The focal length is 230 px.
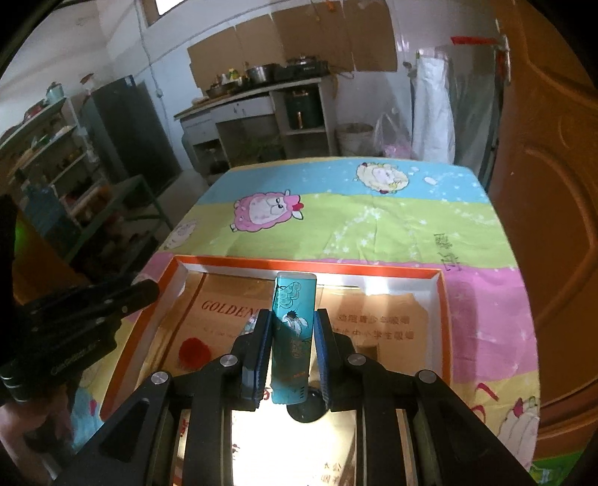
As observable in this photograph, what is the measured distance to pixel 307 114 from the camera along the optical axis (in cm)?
132.8

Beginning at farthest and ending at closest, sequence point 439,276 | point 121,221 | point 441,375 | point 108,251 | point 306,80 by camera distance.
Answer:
1. point 121,221
2. point 108,251
3. point 306,80
4. point 439,276
5. point 441,375

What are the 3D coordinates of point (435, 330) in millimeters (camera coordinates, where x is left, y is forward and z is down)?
(-118, 161, 62)

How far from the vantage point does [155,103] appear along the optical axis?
1.83m

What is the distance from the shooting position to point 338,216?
297 millimetres

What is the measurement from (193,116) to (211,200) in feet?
5.00

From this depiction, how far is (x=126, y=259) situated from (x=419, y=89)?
2041 millimetres

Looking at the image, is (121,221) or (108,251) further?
(121,221)

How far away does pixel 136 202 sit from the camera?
1.99 metres

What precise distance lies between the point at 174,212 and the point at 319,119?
4.639 feet

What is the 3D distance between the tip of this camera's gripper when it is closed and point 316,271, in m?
0.09

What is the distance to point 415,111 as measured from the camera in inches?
36.95

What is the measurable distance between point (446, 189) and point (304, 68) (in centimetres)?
123.2

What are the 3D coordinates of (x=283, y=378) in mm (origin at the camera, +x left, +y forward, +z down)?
(6, 107, 63)

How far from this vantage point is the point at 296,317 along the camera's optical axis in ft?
0.39

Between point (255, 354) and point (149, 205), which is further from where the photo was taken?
point (149, 205)

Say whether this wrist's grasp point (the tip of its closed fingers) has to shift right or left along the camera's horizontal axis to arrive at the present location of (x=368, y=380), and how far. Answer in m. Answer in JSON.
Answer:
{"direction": "right", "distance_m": 0.023}

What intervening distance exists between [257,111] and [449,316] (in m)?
1.58

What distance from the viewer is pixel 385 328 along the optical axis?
0.18m

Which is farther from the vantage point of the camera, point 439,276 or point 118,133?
point 118,133

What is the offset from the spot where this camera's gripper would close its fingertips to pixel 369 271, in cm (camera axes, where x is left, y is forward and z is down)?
(-6.5, 6.8, -2.3)

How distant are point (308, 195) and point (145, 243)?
149.3 cm

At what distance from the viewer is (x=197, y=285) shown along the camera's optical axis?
265 millimetres

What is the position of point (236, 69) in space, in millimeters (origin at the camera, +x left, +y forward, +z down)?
(506, 1473, -1623)

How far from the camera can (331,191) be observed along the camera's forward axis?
1.125 feet

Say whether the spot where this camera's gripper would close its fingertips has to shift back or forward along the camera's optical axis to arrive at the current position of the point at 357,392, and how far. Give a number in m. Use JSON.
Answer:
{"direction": "back", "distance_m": 0.065}

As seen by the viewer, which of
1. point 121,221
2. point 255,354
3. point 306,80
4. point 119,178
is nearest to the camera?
point 255,354
